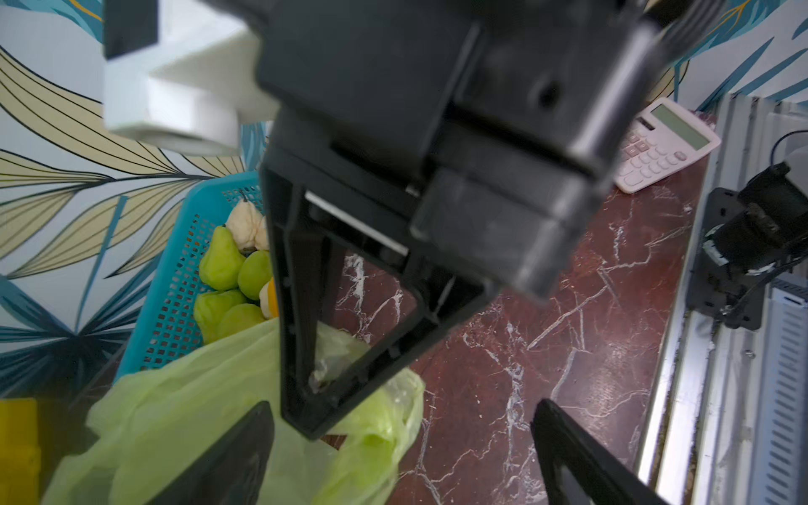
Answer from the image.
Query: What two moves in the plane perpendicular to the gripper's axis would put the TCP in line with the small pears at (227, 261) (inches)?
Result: Left 10.7 in, down 4.9 in
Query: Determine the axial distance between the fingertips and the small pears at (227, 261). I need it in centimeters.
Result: About 32.4 cm
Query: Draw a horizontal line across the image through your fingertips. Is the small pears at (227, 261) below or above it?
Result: Above
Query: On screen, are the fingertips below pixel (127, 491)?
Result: No
